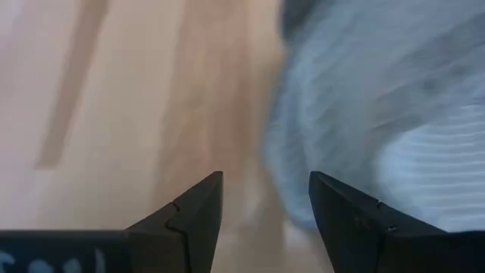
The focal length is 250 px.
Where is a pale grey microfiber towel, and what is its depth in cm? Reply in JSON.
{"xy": [383, 72], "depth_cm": 14.4}
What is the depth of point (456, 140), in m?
0.142
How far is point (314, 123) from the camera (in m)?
0.132
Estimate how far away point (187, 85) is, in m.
0.142
